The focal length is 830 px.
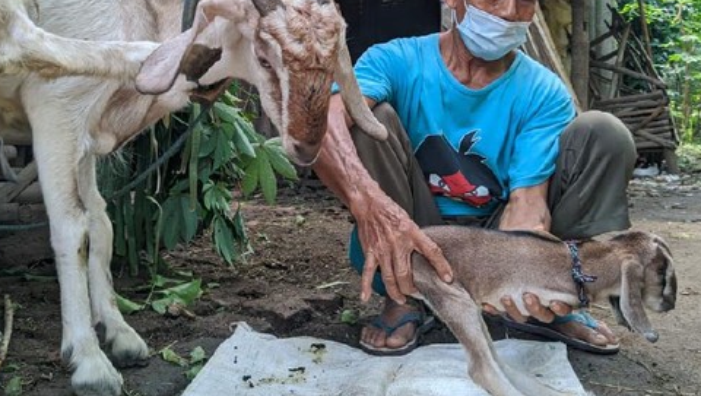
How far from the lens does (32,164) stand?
417 cm

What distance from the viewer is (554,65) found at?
298 inches

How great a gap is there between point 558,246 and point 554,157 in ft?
2.02

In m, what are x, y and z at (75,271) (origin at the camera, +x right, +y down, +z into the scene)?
(-0.93, 0.25, 2.74)

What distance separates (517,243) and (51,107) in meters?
1.65

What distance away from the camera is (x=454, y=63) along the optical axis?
3.45m

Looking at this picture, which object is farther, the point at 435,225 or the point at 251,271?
the point at 251,271

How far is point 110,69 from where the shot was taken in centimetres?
235

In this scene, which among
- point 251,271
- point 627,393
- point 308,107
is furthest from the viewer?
point 251,271

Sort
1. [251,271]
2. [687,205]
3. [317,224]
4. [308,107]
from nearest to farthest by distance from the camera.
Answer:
[308,107]
[251,271]
[317,224]
[687,205]

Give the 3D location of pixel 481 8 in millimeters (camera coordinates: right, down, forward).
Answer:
(512, -746, 3253)

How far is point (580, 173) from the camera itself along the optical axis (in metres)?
3.25

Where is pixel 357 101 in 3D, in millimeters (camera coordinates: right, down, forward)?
(23, -338, 2890)

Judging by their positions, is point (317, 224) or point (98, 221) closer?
point (98, 221)

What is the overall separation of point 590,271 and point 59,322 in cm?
212

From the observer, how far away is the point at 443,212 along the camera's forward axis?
137 inches

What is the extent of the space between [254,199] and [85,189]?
4.42 meters

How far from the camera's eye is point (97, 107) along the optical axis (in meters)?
2.88

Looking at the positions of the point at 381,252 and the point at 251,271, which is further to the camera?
the point at 251,271

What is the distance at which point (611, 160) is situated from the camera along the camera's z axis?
3.21 m

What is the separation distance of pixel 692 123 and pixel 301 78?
15286 millimetres

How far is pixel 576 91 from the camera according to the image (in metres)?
9.94

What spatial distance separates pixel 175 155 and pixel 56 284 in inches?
36.0
